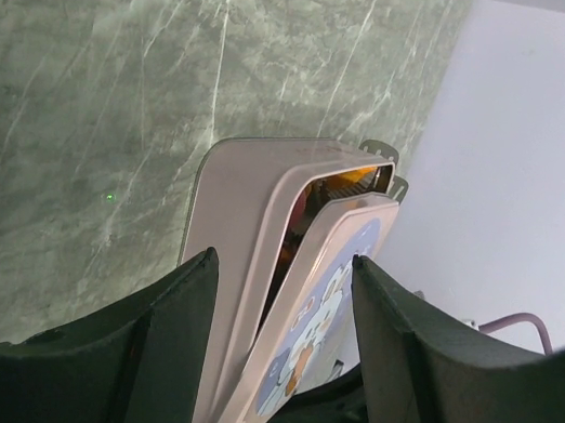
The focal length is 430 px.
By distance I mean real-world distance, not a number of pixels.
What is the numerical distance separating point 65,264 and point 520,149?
680mm

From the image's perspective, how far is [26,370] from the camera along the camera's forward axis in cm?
4.9

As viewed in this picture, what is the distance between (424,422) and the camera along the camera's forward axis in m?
0.065

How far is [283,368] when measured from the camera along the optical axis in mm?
271

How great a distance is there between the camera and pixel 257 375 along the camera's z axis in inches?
9.11

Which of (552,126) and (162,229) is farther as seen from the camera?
(552,126)

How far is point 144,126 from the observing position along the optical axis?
18.2 centimetres

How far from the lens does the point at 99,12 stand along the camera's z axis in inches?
5.71

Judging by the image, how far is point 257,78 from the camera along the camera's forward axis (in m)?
0.236

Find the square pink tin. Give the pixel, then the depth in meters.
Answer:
(238, 230), 0.214 meters

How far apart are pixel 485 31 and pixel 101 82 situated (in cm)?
68.1

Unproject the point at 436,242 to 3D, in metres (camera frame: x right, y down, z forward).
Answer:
(0.273, 0.056, 0.739)

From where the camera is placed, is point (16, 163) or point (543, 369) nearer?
point (543, 369)

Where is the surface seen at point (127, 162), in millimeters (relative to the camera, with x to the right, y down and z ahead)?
(-66, -21, 182)

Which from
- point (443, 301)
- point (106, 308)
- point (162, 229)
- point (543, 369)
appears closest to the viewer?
point (543, 369)

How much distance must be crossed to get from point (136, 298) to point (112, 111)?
0.093 m

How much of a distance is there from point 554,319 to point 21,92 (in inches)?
30.31

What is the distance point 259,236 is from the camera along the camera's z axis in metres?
0.207
